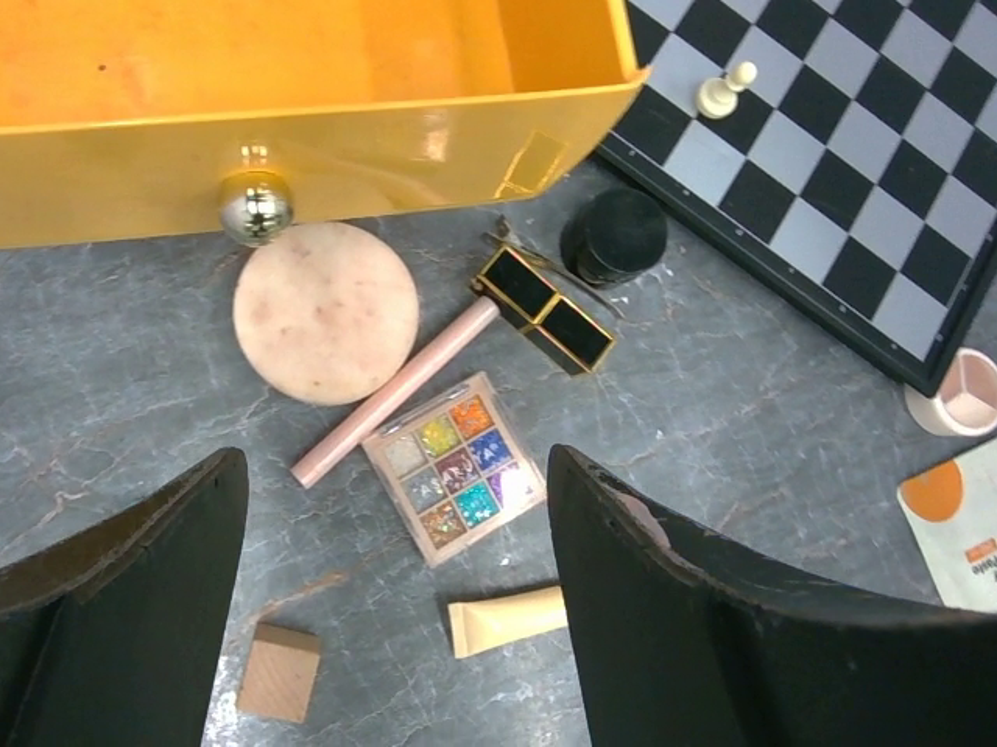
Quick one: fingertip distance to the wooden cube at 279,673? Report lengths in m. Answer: 0.180 metres.
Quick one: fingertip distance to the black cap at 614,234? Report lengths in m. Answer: 0.227 metres.
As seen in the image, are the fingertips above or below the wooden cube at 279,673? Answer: Above.
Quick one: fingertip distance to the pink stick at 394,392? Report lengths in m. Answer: 0.176 metres.
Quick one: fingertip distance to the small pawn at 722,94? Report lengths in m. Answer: 0.311 metres.
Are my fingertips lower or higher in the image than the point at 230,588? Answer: Higher.
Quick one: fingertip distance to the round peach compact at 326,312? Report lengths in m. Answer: 0.184 metres.
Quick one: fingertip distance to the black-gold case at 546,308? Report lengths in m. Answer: 0.202 metres.
